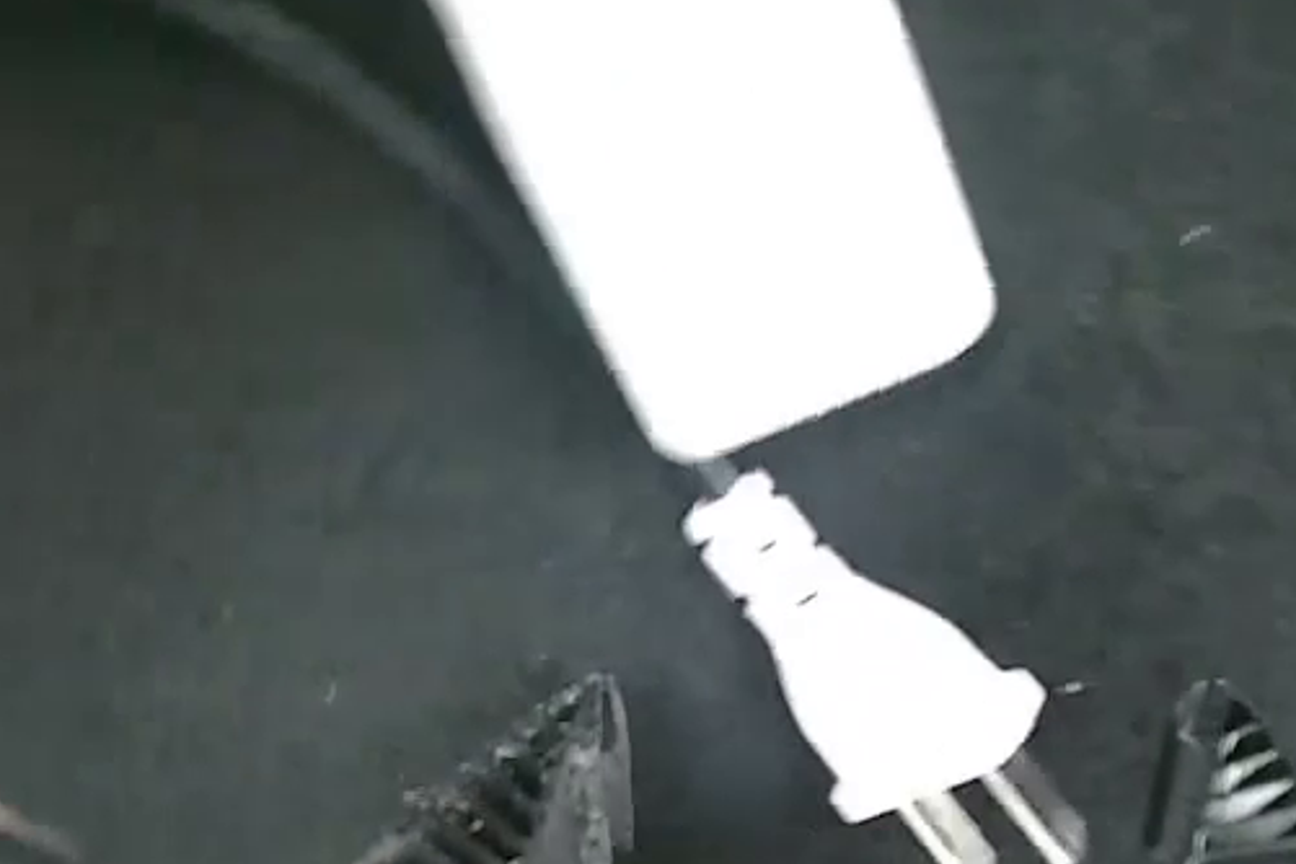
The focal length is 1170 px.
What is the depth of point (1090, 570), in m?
0.12
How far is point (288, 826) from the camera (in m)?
0.14
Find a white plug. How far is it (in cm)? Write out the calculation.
Position in the image: (904, 707)
Endpoints: (826, 763), (936, 616)
Apparent size = √((936 - 826)² + (763 - 616)²) = 184 px
Real size ≈ 2.1 cm
Distance = focal length × real size / apparent size = 1170 × 2.1 / 184 = 13.4 cm
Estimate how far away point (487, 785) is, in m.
0.11
